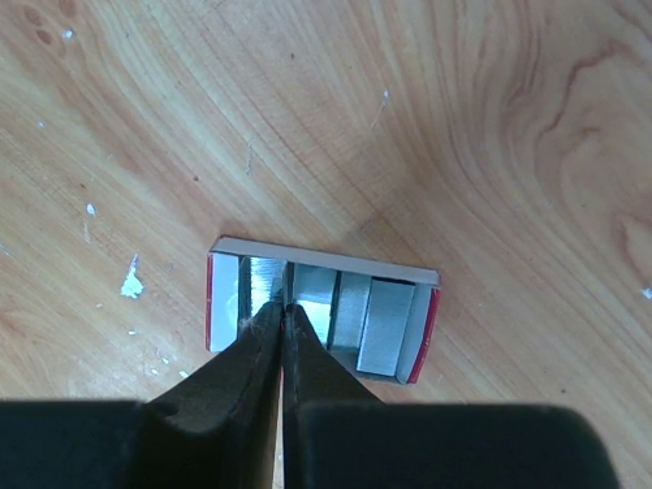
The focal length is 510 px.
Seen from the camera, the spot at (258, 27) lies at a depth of 12.6 cm.
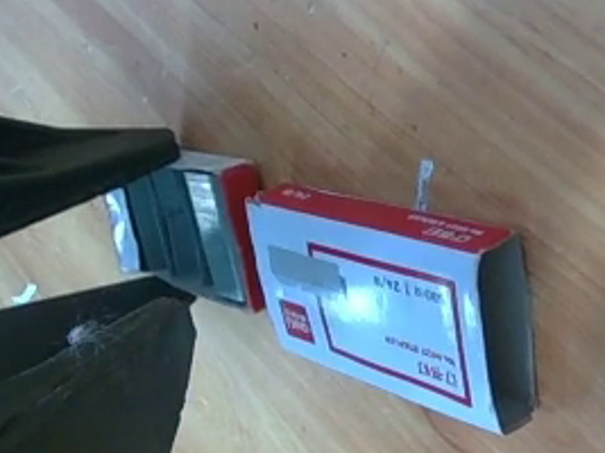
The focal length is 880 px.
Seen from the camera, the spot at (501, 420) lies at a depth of 16.3 cm.
